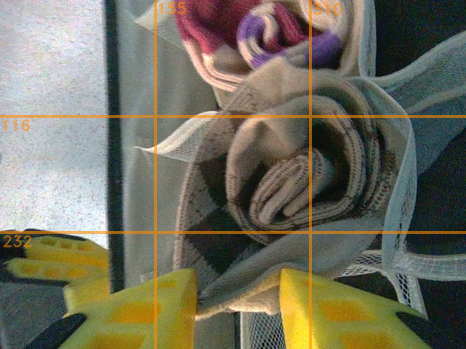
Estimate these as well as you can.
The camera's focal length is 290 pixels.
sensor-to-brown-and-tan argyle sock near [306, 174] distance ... 10.8 cm
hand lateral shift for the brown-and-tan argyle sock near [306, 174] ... right: 2.6 cm
